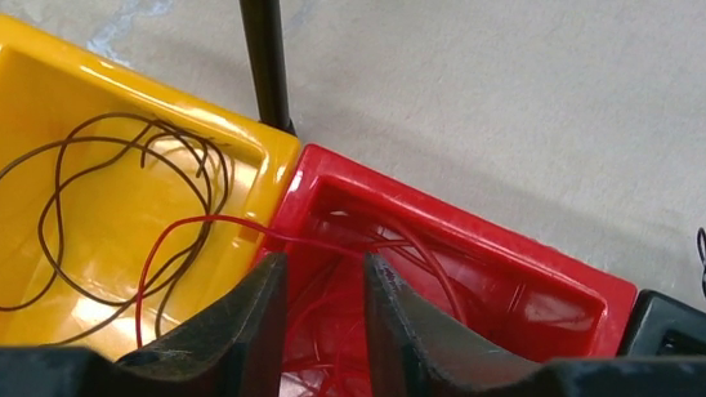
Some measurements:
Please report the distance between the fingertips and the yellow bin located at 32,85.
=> 12.7 centimetres in a straight line.
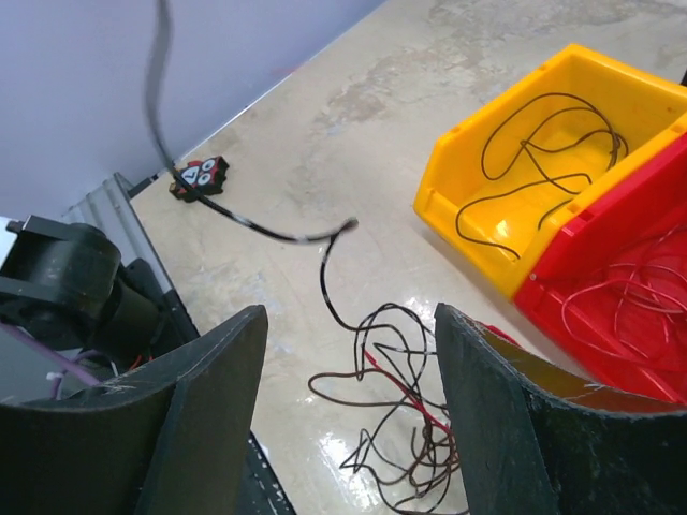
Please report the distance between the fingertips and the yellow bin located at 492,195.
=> 27.3 centimetres in a straight line.
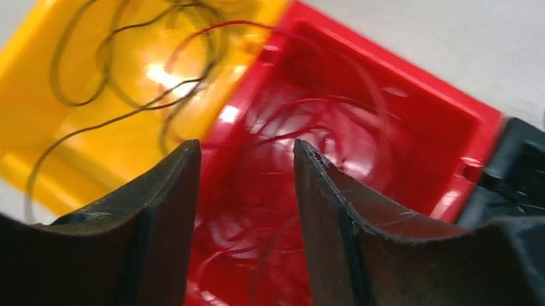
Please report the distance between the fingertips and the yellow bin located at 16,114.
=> 14.7 centimetres in a straight line.
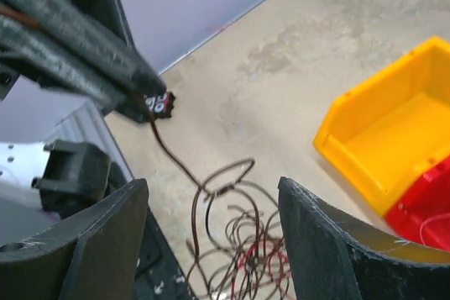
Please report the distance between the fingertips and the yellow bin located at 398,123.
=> 35.6 centimetres in a straight line.
